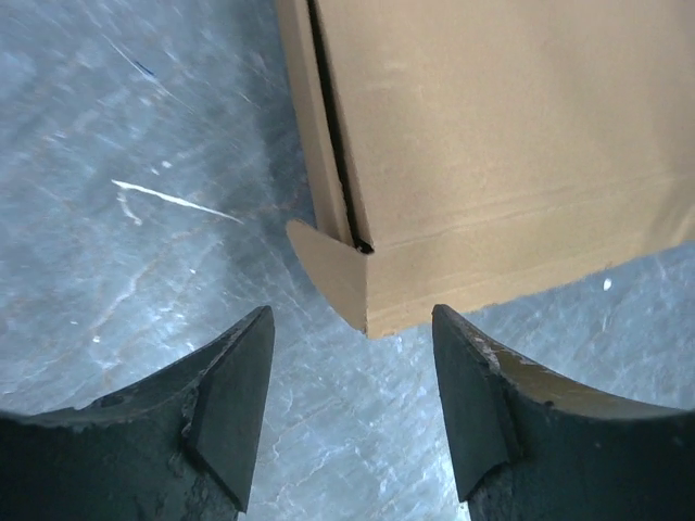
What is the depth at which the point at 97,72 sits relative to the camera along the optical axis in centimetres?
21.3

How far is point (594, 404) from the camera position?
0.214ft

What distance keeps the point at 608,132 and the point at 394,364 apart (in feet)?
0.596

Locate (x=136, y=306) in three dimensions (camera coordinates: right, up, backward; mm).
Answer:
(-121, -26, -234)

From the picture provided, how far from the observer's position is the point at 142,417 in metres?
0.061

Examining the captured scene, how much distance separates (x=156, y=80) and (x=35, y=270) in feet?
0.386

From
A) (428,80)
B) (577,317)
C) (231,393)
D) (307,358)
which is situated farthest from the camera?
(577,317)

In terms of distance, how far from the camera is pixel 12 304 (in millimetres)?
217

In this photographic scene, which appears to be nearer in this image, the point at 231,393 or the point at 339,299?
the point at 231,393

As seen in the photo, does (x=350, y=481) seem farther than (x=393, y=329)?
Yes

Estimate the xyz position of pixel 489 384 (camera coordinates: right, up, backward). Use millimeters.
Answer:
(27, -25, -85)

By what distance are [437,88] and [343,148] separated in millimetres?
49

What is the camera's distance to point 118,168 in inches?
8.75

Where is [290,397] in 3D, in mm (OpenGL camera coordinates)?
(-40, -87, -266)

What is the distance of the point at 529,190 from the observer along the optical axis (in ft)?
0.656

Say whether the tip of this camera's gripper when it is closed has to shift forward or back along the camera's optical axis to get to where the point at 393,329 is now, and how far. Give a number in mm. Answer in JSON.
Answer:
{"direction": "forward", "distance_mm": 69}

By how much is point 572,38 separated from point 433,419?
0.244 metres

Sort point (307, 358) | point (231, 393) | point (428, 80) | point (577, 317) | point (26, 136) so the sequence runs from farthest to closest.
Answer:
point (577, 317) → point (307, 358) → point (26, 136) → point (428, 80) → point (231, 393)

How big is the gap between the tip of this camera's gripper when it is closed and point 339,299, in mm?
65

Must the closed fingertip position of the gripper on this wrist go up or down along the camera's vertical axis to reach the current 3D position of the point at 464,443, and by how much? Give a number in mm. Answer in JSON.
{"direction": "down", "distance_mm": 27}

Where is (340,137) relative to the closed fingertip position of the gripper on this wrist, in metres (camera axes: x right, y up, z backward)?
(-0.004, 0.072, -0.032)

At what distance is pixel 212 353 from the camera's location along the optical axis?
101 millimetres

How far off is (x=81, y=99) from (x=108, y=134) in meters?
0.020

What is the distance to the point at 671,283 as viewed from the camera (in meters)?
0.344

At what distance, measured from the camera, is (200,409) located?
0.080m

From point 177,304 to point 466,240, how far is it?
162 mm
